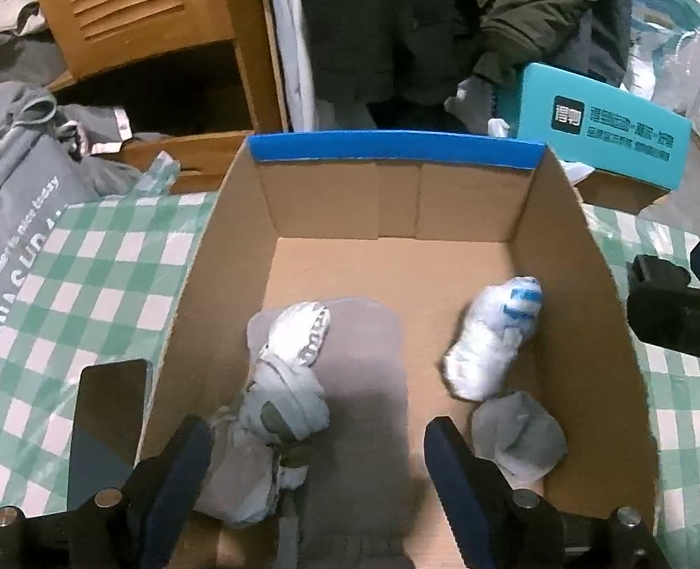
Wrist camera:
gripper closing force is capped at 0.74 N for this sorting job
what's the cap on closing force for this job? The closing force is capped at 0.74 N.
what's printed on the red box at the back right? That box is teal, with dark printing.
Which is at less depth: the small grey sock ball at <516, 429> or the white-and-blue sock roll at <493, 338>? The small grey sock ball
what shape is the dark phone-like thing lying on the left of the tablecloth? It's a flat rectangle.
How far is the open cardboard box at <594, 299> from where the picture was taken, in inches? 7.4 inches
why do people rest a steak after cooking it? Resting helps the meat hold on to its juices when it's cut.
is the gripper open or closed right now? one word Open
